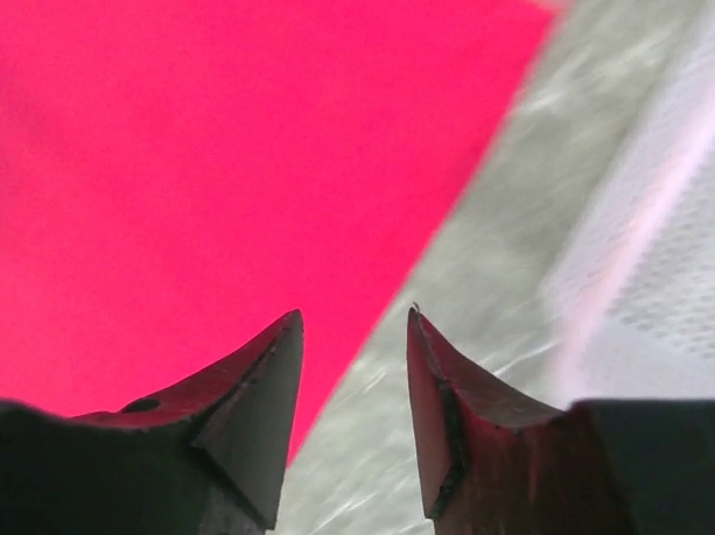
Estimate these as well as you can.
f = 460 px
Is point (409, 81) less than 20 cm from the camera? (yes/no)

no

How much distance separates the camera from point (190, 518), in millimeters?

66 mm

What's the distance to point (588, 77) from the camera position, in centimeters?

27.2 cm

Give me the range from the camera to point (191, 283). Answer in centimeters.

30.5 cm

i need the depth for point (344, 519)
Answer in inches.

14.9 in

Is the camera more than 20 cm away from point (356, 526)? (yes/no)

yes

